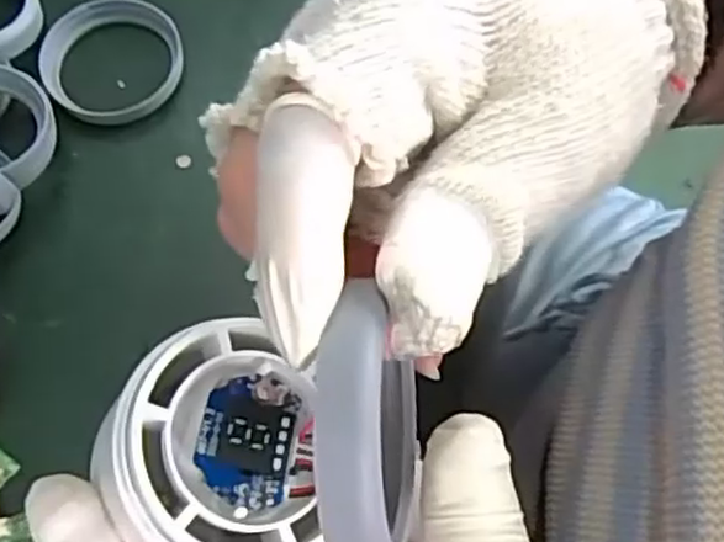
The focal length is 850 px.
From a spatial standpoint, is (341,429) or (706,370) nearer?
(341,429)

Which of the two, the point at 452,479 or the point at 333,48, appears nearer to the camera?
the point at 333,48

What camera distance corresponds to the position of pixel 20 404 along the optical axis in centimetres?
30.9

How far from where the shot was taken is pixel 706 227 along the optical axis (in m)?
0.227

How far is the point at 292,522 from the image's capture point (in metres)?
0.184

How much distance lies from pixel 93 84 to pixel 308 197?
0.236 meters

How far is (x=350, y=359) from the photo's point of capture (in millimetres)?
159

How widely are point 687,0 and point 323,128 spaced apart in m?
0.110

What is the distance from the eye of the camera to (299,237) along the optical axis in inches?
6.13

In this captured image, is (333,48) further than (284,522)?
No

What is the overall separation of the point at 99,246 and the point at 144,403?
164mm

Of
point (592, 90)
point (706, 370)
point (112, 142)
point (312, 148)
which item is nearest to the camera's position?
point (312, 148)

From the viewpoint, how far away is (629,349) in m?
0.309

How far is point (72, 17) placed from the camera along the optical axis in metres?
0.354

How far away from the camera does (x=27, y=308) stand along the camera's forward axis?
0.320 metres

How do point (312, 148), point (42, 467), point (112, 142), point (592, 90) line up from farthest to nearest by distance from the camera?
point (112, 142)
point (42, 467)
point (592, 90)
point (312, 148)

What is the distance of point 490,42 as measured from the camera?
7.08 inches

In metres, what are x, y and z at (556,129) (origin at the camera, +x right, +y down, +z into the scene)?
(0.040, -0.029, 0.177)

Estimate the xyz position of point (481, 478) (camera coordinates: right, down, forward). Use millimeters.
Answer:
(26, 45, 189)

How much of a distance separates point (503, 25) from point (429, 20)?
0.018 metres

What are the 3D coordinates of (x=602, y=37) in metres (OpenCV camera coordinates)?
(0.052, -0.051, 0.185)

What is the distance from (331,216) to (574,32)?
2.72 inches
